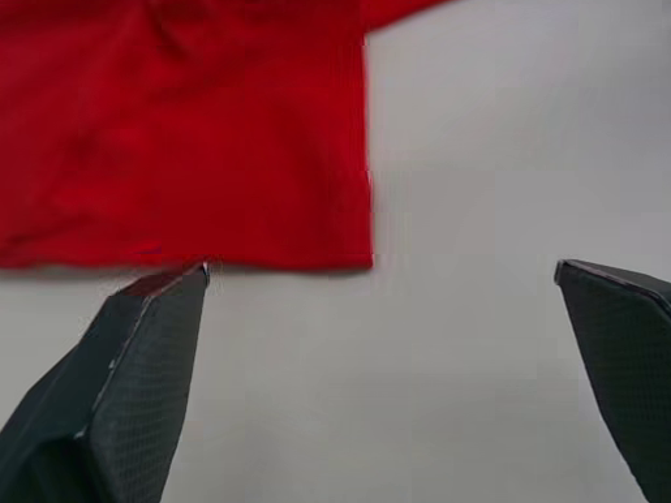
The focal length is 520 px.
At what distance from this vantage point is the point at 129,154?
22.3 cm

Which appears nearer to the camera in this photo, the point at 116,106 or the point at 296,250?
the point at 296,250

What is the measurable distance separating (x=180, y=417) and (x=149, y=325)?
2.0 centimetres

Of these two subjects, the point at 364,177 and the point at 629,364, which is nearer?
the point at 629,364

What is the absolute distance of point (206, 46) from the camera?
9.96 inches

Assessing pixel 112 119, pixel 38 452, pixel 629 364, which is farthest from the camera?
pixel 112 119

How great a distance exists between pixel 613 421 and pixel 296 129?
15.8 centimetres

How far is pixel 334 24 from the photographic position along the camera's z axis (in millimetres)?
243

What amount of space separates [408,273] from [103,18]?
0.25 m

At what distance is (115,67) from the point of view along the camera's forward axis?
0.26m

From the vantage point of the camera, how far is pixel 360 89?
0.21 meters

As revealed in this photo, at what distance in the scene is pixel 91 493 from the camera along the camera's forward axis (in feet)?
0.19

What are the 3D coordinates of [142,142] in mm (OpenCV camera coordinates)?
(-86, -49, 226)

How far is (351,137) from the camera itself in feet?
0.65

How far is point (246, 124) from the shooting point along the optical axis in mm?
218

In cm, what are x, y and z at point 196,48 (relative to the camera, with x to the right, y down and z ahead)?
(-7.0, -10.2, 25.3)

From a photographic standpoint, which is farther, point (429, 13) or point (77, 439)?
point (429, 13)

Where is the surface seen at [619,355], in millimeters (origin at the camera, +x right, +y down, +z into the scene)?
(44, 16, 81)

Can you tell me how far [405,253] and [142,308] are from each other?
0.344ft

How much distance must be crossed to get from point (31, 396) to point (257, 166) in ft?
0.49

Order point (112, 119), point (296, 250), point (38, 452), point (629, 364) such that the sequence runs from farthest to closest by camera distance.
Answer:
point (112, 119) → point (296, 250) → point (629, 364) → point (38, 452)

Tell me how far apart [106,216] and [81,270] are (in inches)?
0.94

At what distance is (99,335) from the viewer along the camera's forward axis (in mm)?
67
